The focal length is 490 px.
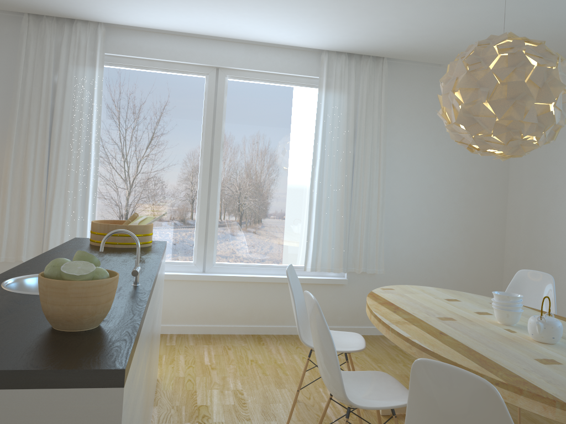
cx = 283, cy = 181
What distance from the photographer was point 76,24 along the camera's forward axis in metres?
4.21

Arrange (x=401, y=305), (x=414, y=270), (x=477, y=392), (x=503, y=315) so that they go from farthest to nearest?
(x=414, y=270) > (x=401, y=305) > (x=503, y=315) > (x=477, y=392)

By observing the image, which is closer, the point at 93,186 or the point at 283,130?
the point at 93,186

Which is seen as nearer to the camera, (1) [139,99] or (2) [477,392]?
(2) [477,392]

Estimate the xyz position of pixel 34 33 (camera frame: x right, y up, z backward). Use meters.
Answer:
(-2.11, 1.26, -4.16)

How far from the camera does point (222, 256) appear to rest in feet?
15.1

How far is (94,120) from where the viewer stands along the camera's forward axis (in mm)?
4231

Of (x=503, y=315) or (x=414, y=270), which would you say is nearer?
(x=503, y=315)

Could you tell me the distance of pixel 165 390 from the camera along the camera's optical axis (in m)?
3.20

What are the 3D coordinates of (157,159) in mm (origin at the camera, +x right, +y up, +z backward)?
(-1148, 196, -4484)

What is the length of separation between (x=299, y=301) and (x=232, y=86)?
7.62ft

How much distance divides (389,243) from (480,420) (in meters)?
3.56

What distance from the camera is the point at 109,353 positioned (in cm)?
114

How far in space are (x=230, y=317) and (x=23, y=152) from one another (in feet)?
7.55

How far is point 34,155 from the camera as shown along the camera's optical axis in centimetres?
414

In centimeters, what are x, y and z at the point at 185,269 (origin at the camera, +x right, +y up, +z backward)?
(-89, -81, -450)

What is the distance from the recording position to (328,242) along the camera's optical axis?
4.59m

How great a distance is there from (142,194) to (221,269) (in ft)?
3.31

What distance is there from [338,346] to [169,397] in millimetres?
1129

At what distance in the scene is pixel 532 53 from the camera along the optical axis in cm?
225

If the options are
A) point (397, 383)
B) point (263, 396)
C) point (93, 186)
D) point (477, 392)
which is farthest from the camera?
point (93, 186)

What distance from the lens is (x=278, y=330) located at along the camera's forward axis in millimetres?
4591

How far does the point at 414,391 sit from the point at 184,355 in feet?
9.10
